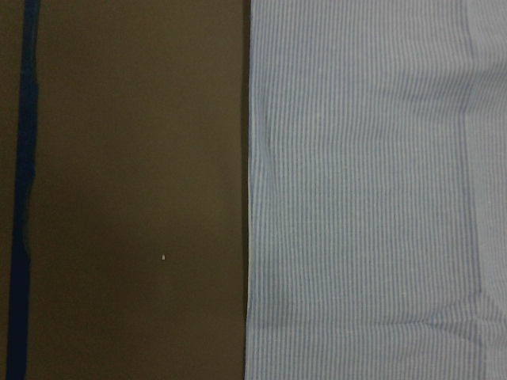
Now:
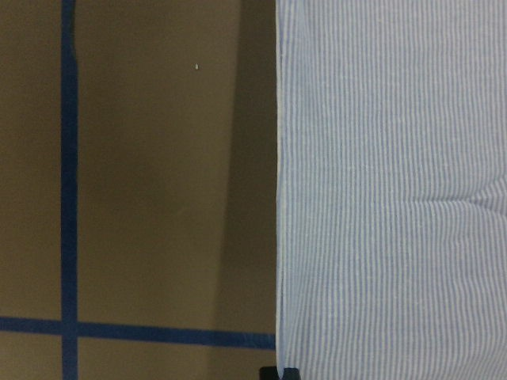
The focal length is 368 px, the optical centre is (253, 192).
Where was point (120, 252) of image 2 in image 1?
out of view
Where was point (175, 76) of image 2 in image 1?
[141, 269]
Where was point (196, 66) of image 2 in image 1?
[163, 257]
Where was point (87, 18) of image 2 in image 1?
[44, 211]
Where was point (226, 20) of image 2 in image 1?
[194, 212]
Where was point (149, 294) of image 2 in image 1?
out of view
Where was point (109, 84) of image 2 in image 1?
[67, 280]
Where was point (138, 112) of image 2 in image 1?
[99, 308]
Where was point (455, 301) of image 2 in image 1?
out of view
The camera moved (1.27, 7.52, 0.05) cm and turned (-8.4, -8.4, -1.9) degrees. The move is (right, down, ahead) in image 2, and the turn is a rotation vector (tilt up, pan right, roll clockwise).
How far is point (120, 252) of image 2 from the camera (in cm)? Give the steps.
Same point in image 1: out of view, so can't triangulate
Estimated depth ≈ 21.8 cm
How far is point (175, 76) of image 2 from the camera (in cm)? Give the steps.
Same point in image 1: (141, 269)
Lens distortion: small
With the camera's turn undone = (141, 269) rotated by (8.4, 8.4, 1.9) degrees = (198, 210)
Shift in y = 210 - 76 = 134 px
Pixels from centre = 210 - 192 = 18 px
Depth = (focal length × move down - pixels from centre × move ahead) / shift = (368 × 7.52 - 18 × 0.05) / 134 = (2767.36 - 0.9) / 134 = 2766.46 / 134 = 20.6 cm
